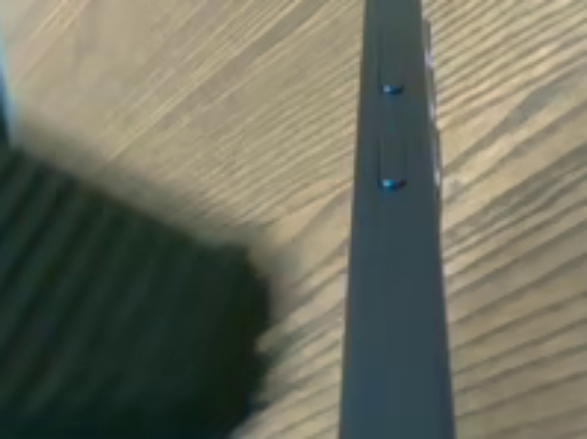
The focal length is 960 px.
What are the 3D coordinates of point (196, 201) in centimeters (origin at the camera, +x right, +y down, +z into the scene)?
(-4.4, -0.7, 46.4)

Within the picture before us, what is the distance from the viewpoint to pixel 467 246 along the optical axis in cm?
30.4

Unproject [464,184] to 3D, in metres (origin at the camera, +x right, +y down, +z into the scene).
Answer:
(0.056, -0.011, 0.311)

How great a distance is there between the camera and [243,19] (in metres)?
0.457

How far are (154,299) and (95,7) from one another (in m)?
0.584

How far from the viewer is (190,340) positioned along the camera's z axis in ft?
0.175

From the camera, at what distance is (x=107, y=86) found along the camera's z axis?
1.890 feet

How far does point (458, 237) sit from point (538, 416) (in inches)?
2.70

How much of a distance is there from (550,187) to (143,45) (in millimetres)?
318

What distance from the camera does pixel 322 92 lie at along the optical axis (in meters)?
0.391

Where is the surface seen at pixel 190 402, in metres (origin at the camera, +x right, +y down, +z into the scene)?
(-0.005, 0.010, 0.050)

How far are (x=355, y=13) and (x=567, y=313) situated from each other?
16.8 cm

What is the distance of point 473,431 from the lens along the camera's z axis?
0.285 meters

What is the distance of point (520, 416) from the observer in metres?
0.272

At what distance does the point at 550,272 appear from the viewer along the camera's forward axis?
273 millimetres

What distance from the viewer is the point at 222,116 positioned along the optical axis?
45.7cm
